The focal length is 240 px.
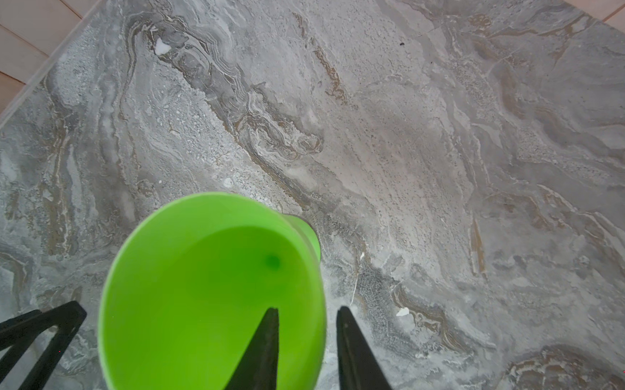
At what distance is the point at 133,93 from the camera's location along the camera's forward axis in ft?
0.90

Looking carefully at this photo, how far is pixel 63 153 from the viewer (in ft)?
0.88

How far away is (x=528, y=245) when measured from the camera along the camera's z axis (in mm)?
245

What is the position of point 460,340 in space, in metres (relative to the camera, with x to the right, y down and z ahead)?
(0.140, 0.129, 0.238)

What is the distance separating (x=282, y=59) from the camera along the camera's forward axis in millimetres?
273

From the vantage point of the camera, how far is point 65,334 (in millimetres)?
167

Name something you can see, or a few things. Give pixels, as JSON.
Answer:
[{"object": "green wine glass", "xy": [202, 289]}]

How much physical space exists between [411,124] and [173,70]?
0.28m

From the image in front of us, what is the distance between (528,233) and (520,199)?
0.03 meters

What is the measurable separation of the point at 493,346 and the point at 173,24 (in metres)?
0.48

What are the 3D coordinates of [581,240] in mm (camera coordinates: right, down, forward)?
(262, 41, 244)

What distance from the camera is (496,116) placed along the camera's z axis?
25.9cm

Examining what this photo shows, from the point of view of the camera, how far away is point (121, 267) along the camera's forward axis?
8.9cm

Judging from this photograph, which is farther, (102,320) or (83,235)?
(83,235)

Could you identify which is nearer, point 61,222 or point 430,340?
point 430,340

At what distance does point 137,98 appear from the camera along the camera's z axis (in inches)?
10.77

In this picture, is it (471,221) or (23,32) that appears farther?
(23,32)

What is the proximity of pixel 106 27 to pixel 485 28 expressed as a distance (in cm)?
45.4
